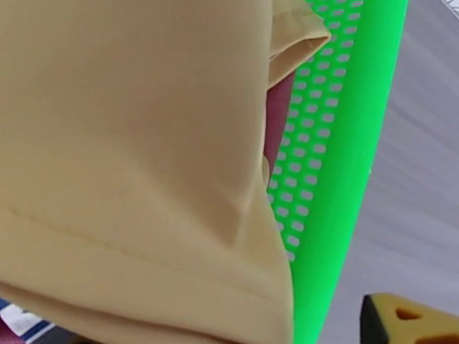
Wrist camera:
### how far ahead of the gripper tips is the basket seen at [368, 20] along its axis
0.136 m

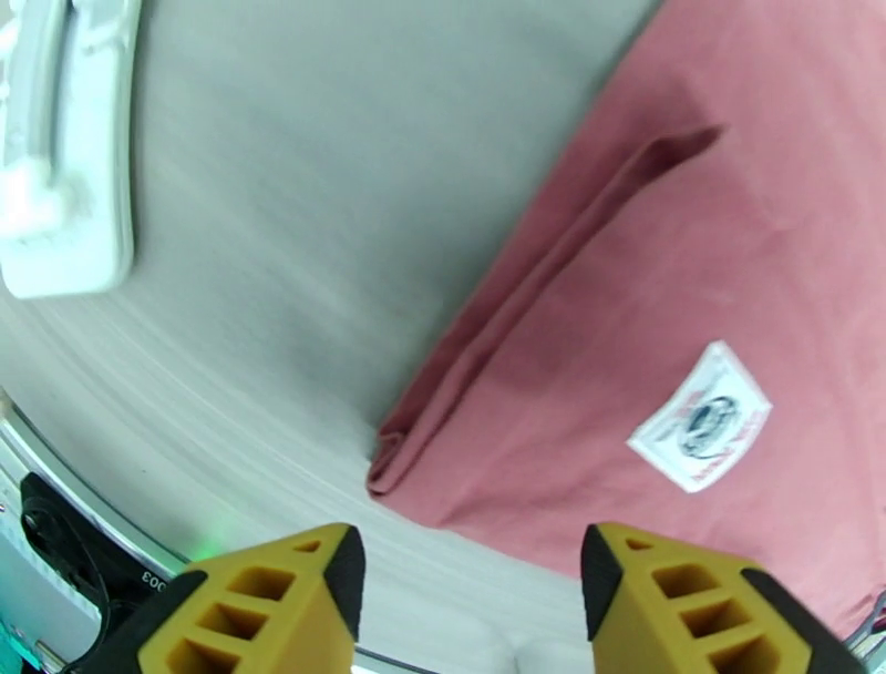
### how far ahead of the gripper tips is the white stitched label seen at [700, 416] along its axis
0.046 m

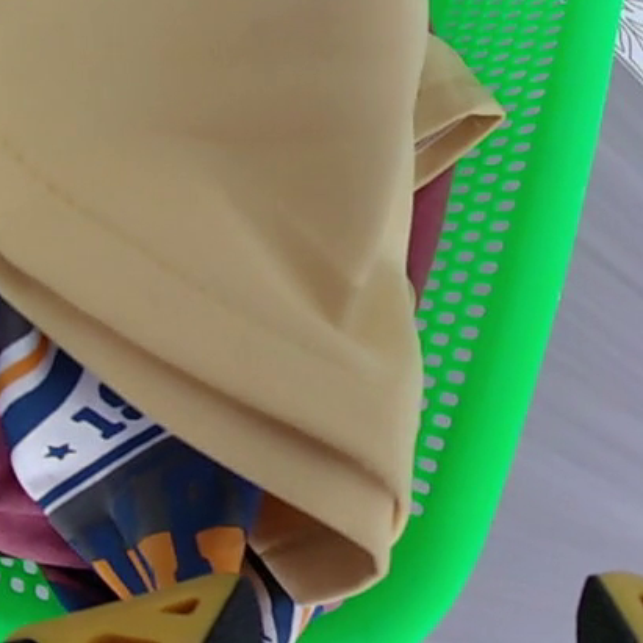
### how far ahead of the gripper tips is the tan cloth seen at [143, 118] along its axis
0.038 m

